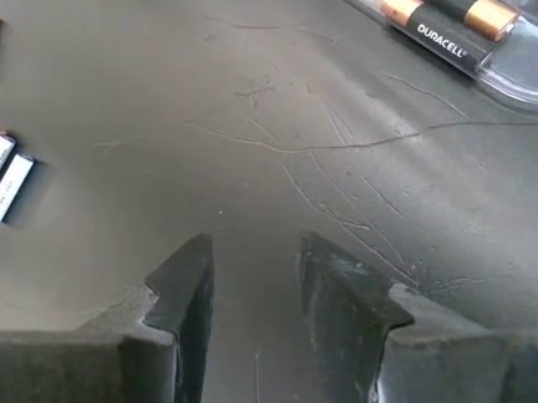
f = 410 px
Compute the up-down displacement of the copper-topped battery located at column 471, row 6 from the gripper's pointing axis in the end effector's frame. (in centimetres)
Around 6.4 cm up, I think.
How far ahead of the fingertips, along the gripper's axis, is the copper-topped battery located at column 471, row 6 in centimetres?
6.5 cm in the pointing direction.
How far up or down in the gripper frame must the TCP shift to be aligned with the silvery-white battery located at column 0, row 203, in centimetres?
It's 3.9 cm down.
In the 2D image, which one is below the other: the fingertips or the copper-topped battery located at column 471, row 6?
In the 2D image, the fingertips are below the copper-topped battery located at column 471, row 6.
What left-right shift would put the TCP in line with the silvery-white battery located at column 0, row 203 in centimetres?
Just about 13.3 cm to the left.
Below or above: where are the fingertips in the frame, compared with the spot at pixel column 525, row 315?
The fingertips appear above the spot at pixel column 525, row 315 in the frame.
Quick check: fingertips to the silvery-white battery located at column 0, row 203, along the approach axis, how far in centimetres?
Approx. 12.0 cm.
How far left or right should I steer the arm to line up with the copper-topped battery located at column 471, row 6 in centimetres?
8.6 cm to the right, roughly.
